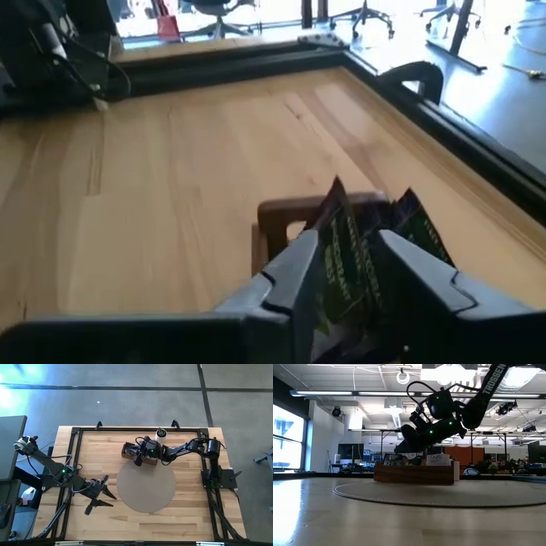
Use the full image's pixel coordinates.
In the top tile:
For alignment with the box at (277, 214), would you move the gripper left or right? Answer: left
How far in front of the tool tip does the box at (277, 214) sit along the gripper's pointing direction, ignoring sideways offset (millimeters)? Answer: 56 millimeters
